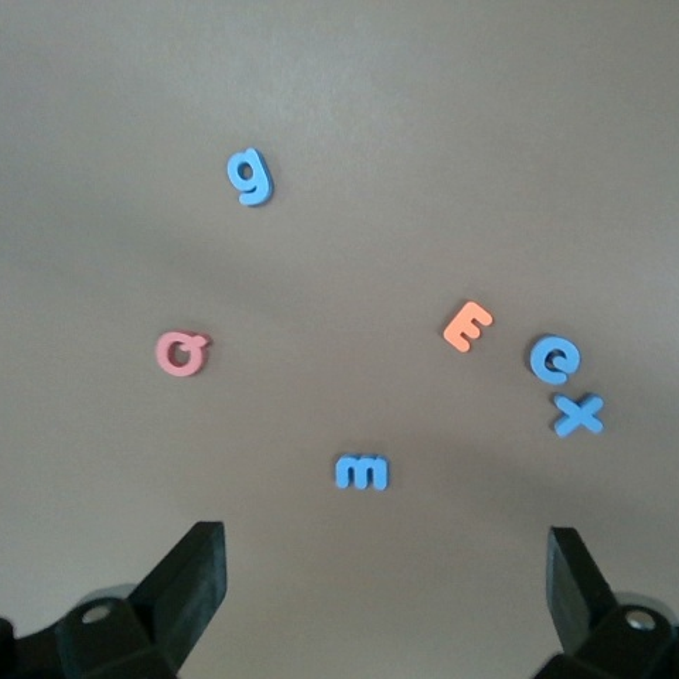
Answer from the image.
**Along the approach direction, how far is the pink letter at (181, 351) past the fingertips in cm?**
About 23.0 cm along the axis.

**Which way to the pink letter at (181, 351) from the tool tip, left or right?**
Left, no doubt.

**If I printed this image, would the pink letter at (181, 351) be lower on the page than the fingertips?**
No.

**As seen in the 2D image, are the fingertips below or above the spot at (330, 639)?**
The fingertips appear above the spot at (330, 639) in the 2D image.

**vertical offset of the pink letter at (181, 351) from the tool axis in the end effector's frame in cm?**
Target offset 3.8 cm up.

